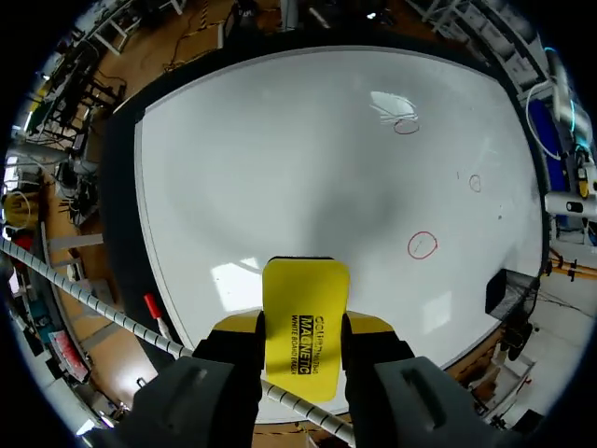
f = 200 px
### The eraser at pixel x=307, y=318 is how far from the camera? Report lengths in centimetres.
~9.3 cm

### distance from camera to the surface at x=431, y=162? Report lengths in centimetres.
~21.3 cm

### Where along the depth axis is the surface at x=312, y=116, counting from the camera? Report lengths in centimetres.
~20.7 cm

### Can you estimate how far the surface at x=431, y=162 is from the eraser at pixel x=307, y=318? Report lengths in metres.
~0.247 m

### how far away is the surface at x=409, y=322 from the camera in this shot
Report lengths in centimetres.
~22.2 cm

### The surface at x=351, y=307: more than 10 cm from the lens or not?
yes

